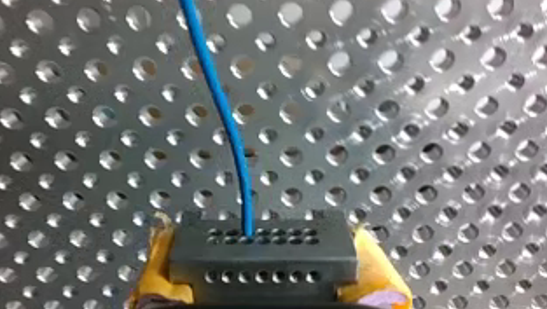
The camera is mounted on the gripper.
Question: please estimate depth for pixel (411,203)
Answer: About 9.5 in

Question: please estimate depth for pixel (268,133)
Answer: About 9.1 in

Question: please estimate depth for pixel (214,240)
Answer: About 4.8 in

